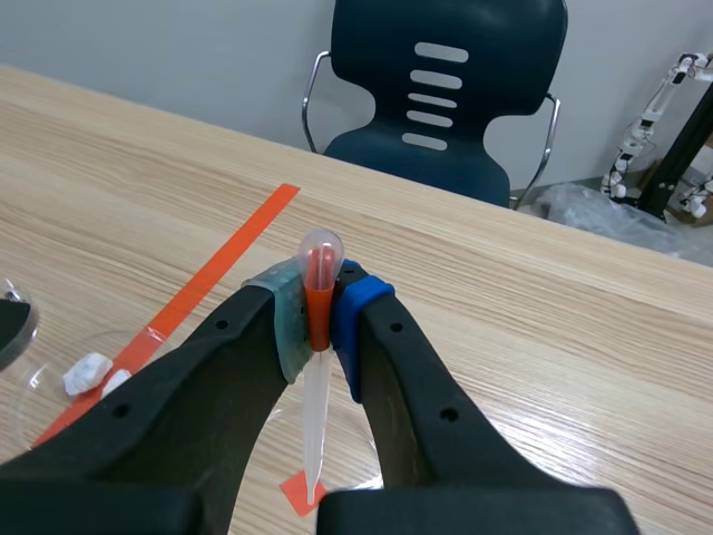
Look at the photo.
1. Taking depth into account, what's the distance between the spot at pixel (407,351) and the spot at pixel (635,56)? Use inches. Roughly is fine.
60 inches.
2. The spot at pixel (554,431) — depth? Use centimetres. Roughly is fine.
27 centimetres.
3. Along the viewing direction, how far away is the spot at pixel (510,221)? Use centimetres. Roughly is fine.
41 centimetres.
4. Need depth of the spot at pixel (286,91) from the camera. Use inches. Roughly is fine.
42 inches.
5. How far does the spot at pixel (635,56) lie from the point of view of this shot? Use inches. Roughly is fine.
48 inches.
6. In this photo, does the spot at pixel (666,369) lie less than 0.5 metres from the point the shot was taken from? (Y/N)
Y.
